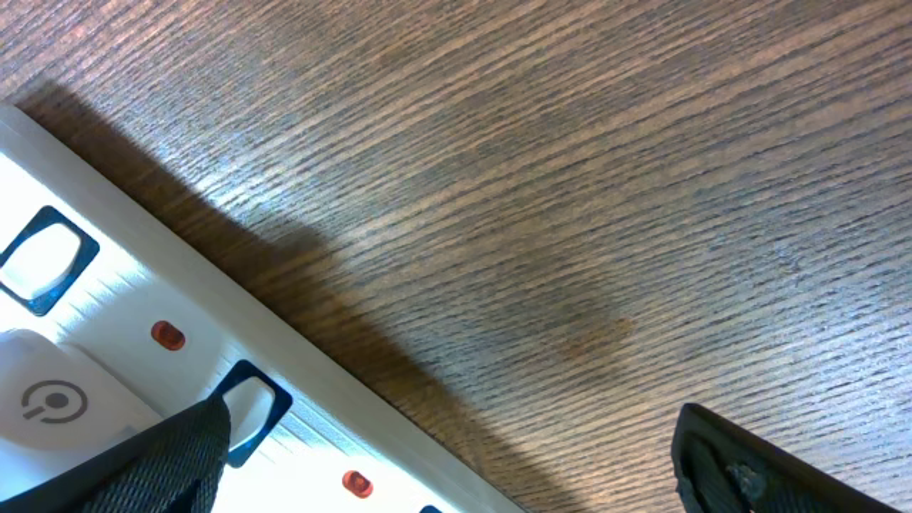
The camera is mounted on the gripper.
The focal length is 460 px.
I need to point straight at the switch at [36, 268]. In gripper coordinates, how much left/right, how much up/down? Left by 0.090 meters, then up by 0.027 meters
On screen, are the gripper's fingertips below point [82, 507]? No
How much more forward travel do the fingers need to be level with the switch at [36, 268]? About 0.016 meters
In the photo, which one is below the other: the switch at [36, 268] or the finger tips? The finger tips
